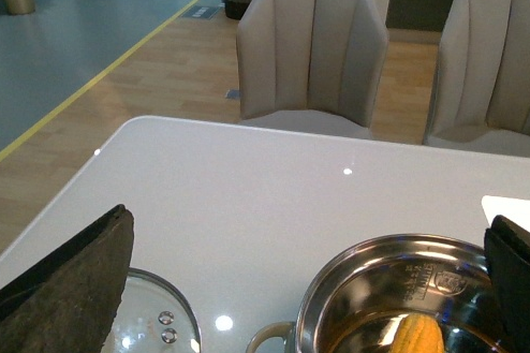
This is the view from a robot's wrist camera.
The gap between the jaw tips and the pot at pixel x=355, y=290 is about thirty centimetres.
